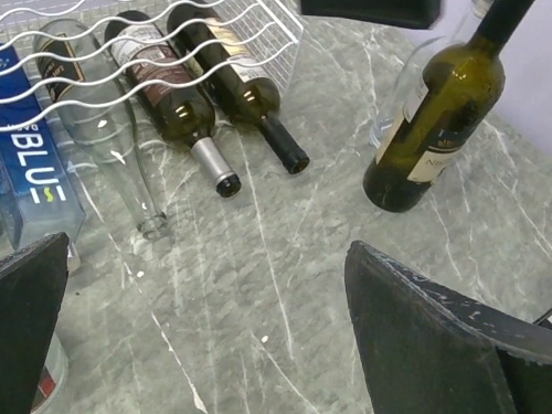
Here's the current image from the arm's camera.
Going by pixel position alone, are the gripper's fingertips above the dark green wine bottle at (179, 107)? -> No.
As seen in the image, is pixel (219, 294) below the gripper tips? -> Yes.
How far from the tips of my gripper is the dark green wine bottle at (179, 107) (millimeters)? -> The distance from the fingertips to the dark green wine bottle at (179, 107) is 421 millimetres.
